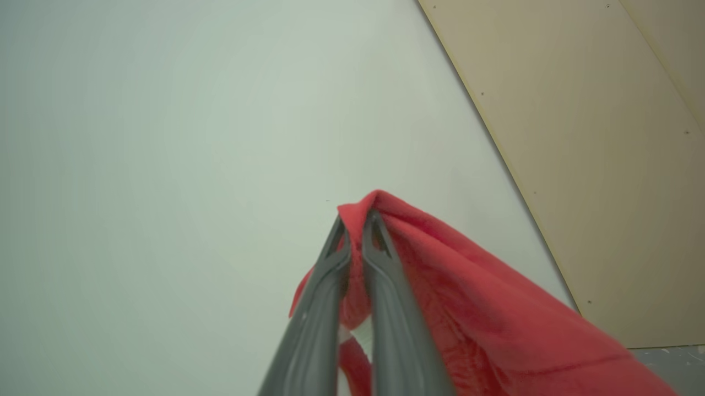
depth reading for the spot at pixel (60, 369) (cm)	30.3
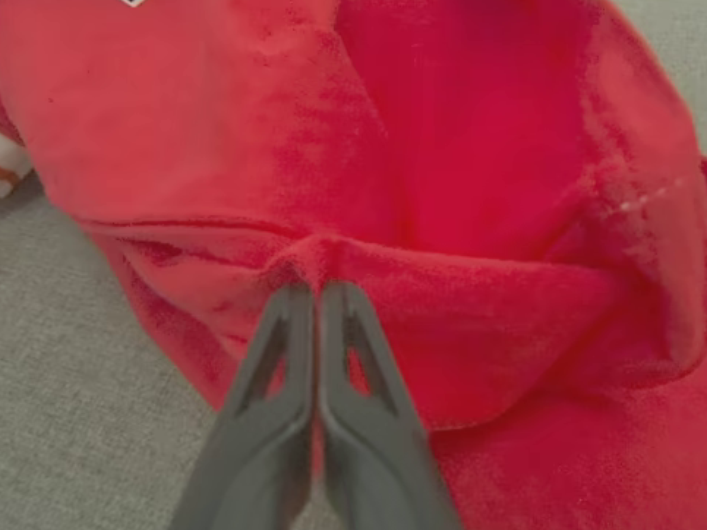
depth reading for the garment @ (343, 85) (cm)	13.8
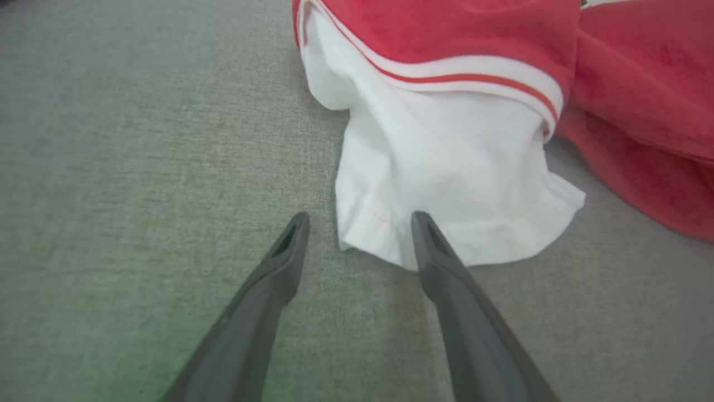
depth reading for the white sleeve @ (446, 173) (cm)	10.6
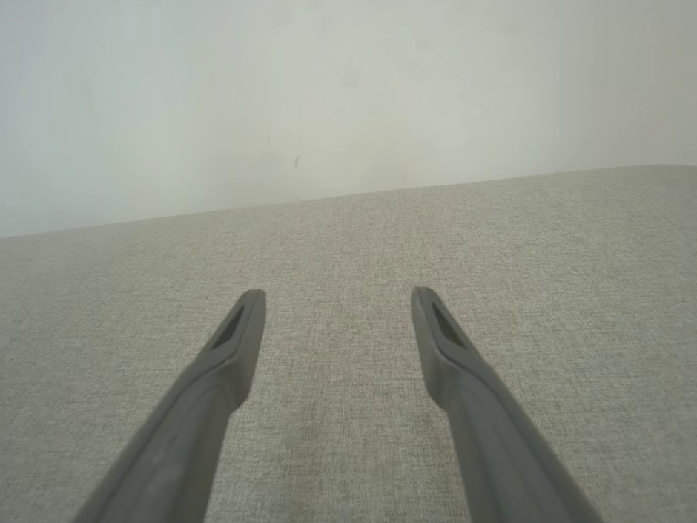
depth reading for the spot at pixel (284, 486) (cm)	13.2
